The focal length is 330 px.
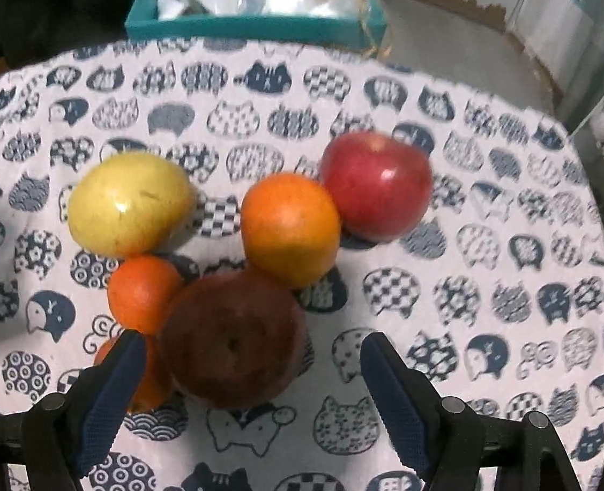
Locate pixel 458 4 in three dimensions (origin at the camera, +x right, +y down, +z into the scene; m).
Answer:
(0.801, -1.132, 1.136)

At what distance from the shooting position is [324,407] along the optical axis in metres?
0.177

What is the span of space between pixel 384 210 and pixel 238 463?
0.533 ft

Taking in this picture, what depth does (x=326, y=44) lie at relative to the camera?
379 mm

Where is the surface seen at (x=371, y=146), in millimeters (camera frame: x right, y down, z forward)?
(42, -57, 185)

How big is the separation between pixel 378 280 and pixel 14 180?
0.958 ft

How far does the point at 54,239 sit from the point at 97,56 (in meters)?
0.195

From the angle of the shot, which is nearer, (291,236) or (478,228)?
(291,236)

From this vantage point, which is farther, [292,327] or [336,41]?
[336,41]

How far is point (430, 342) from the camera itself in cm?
20.5

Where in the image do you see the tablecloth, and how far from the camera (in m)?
(481, 280), 0.228 m

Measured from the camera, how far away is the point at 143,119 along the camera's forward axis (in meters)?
0.238

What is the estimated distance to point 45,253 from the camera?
18.3cm

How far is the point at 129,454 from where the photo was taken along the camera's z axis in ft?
0.466

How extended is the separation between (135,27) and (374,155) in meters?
0.364

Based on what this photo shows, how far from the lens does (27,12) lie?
300 mm

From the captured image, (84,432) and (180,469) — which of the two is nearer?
(84,432)

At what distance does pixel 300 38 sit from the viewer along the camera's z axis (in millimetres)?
369
